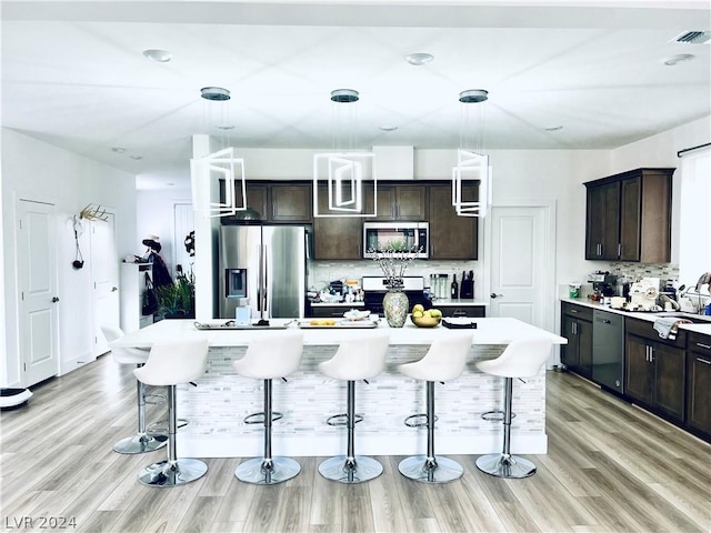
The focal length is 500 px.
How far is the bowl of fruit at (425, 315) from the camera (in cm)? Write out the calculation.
Edge pixels: (410, 316), (442, 315)
Physical span ≈ 23.2 cm
Apparent span = sqrt((442 - 410)^2 + (316 - 315)^2) = 32 px
Distance = focal length * physical span / apparent span = 500 * 23.2 / 32 = 362.5 cm
